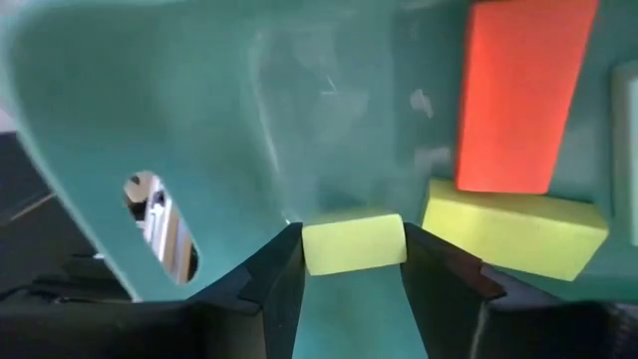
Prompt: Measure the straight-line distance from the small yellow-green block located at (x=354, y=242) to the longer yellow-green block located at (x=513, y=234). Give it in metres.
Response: I'd say 0.071 meters.

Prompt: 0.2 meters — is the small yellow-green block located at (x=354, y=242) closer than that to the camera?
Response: yes

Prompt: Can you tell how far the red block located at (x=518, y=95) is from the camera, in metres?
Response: 0.094 meters from the camera.

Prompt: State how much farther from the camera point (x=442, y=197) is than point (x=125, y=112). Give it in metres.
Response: Looks like 0.027 meters.

